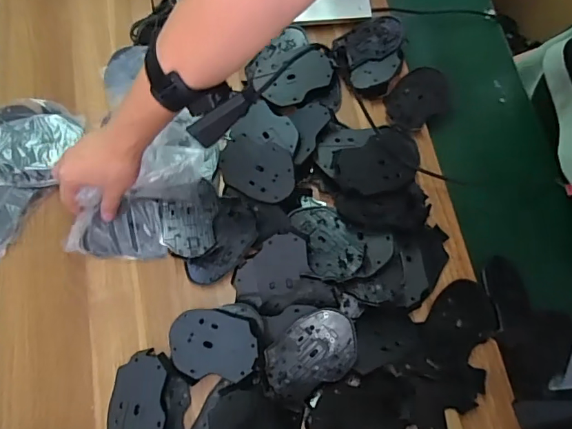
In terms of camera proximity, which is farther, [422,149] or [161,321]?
[422,149]

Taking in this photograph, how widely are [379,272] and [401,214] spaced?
0.08 meters

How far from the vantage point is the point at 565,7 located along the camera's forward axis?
136.6cm

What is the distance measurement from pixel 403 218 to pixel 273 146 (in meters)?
0.19

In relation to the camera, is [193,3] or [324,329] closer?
[193,3]

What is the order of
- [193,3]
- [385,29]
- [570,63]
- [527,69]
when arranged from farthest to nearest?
[527,69] → [385,29] → [570,63] → [193,3]

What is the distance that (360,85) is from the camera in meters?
0.65

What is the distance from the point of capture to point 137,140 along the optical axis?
1.507 feet

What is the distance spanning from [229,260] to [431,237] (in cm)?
26.1

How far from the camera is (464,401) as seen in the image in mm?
543

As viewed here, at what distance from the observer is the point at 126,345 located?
1.838 feet

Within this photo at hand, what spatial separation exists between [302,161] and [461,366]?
315 millimetres

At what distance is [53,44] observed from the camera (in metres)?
0.76

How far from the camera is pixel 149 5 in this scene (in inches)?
27.20

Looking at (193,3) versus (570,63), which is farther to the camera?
(570,63)

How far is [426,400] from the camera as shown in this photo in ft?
1.80

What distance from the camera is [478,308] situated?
576 millimetres

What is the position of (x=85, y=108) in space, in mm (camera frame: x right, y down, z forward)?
(-293, -154, 677)

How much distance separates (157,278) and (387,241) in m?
0.29

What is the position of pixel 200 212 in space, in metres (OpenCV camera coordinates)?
(-0.110, -0.002, 0.600)

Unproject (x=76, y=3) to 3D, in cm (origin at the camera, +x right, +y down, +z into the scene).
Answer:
(-34.1, -34.4, 75.7)

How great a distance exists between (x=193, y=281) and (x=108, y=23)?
416 mm

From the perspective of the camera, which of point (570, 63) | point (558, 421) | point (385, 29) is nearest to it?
point (558, 421)
